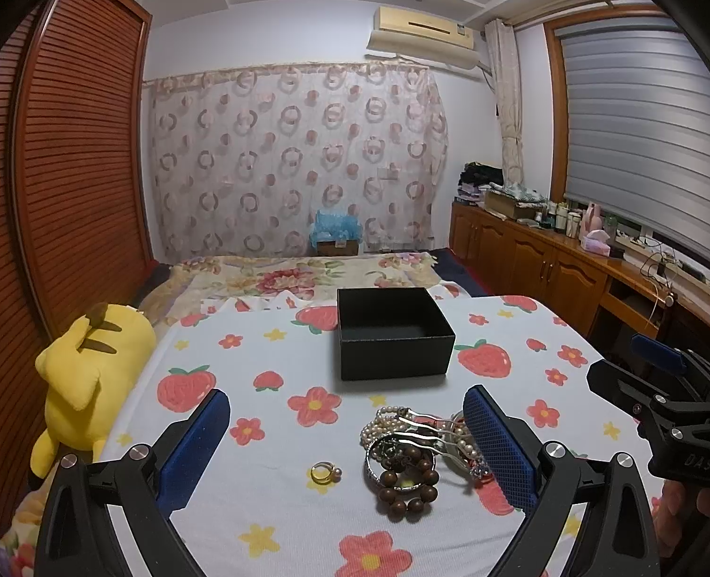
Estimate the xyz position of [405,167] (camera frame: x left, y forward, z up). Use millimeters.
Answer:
(-394, 2108, 952)

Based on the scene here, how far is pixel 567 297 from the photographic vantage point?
1.202 metres

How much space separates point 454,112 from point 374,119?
694 millimetres

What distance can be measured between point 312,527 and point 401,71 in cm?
250.9

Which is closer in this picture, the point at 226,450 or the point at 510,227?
the point at 226,450

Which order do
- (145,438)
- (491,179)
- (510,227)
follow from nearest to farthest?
(145,438) → (510,227) → (491,179)

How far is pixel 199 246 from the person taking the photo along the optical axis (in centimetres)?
205.2

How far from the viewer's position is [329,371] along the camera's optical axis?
33.6cm

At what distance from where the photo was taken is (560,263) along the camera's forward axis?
4.119 feet

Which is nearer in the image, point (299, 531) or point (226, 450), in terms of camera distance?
point (299, 531)

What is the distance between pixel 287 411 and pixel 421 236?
2.216m

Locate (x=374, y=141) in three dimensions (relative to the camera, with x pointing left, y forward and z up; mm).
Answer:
(-154, 2007, 1125)

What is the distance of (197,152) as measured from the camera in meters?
1.758

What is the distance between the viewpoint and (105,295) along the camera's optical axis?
753mm

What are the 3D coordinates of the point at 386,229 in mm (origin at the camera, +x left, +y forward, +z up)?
(-255, 2285, 475)

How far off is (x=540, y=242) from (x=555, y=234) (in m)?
0.183

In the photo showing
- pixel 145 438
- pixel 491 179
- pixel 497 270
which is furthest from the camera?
pixel 491 179

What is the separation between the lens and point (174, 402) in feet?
0.875

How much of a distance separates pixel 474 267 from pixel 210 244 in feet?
6.787

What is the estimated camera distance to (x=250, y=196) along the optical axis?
1997mm

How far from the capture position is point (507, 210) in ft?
5.466

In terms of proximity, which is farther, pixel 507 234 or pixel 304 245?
pixel 304 245

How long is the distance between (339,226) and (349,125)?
2.599ft
